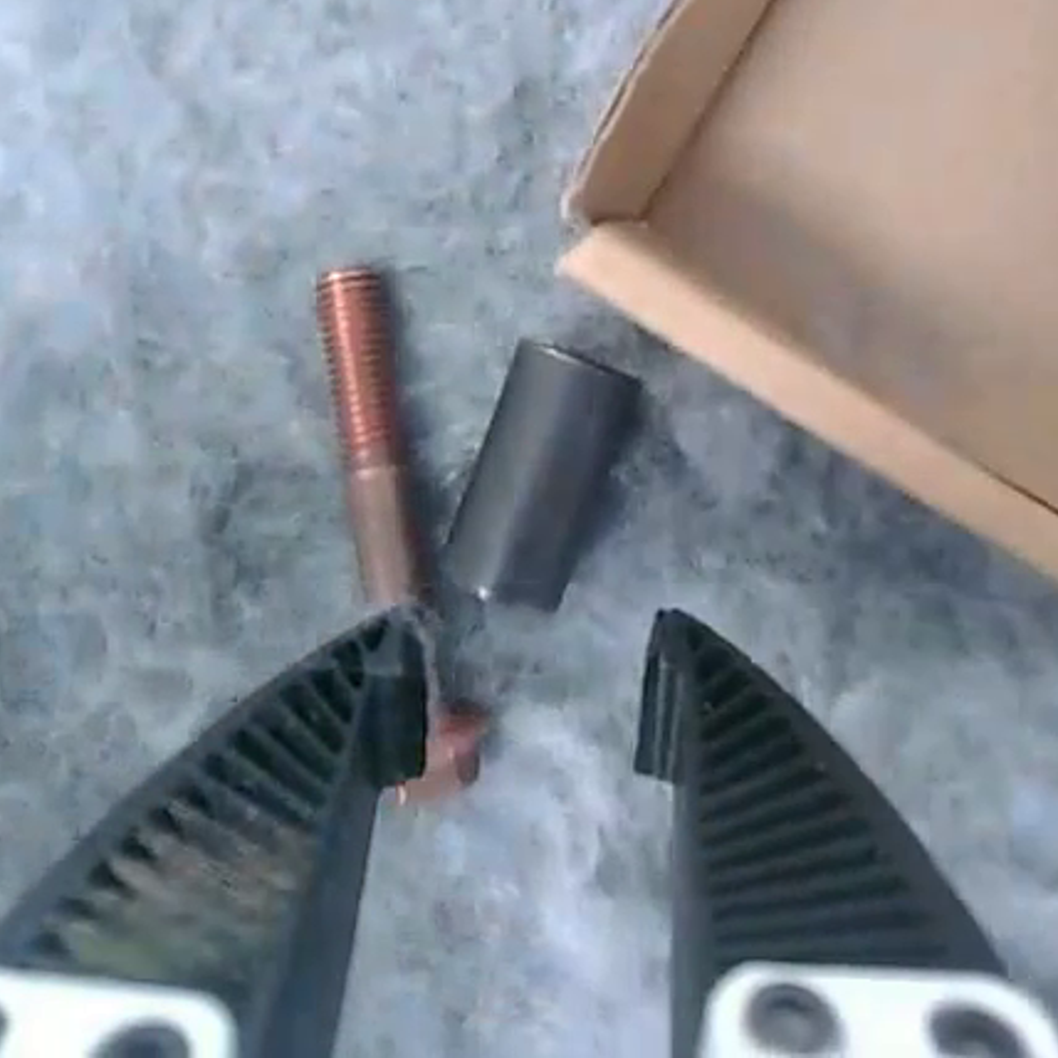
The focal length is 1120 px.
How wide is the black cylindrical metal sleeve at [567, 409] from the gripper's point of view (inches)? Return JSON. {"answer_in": 0.7}
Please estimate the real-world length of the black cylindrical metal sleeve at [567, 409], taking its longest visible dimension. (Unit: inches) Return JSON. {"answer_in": 1.4}
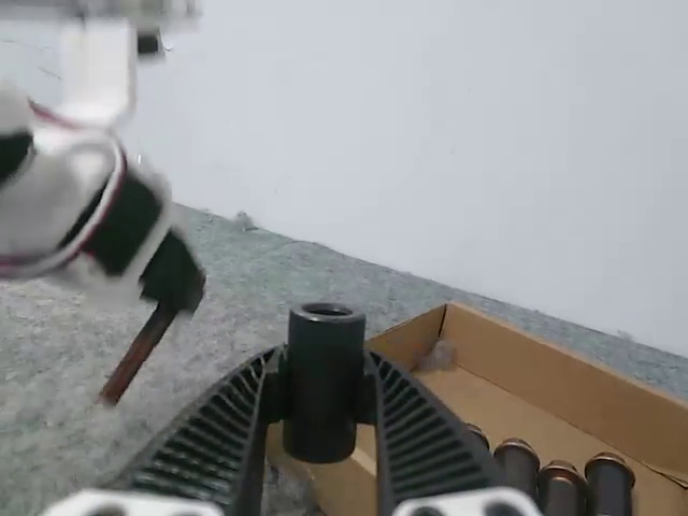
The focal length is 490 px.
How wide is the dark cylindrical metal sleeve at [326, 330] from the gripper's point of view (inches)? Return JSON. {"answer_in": 0.7}
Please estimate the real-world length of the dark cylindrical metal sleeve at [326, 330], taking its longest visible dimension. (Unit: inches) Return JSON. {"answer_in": 1.5}
